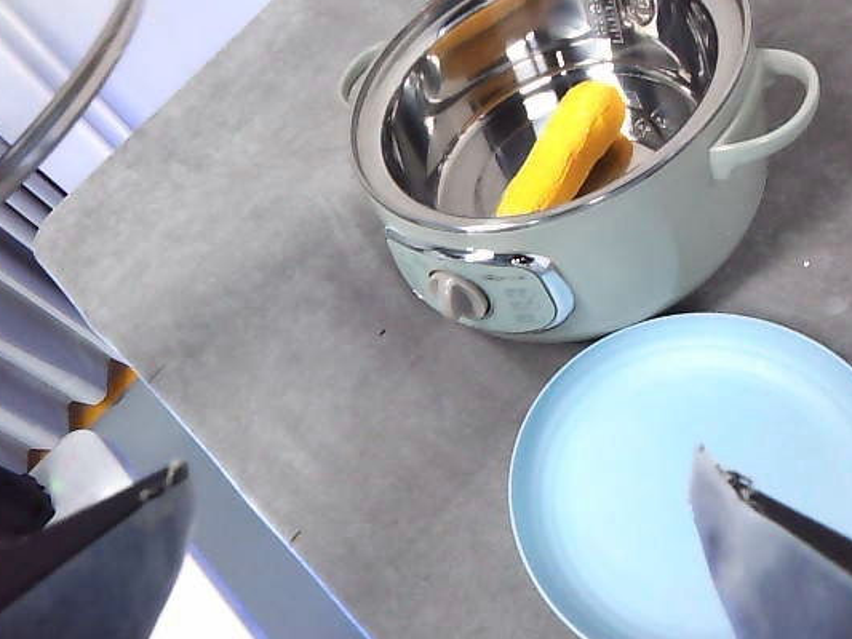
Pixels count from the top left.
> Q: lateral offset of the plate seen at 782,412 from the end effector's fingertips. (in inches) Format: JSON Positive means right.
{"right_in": 7.3}
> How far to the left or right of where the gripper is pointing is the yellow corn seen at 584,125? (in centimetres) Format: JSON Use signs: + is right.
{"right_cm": 8.6}
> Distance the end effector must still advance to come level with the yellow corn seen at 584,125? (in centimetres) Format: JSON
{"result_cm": 35.6}
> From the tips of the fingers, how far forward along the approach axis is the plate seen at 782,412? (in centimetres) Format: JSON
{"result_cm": 24.2}
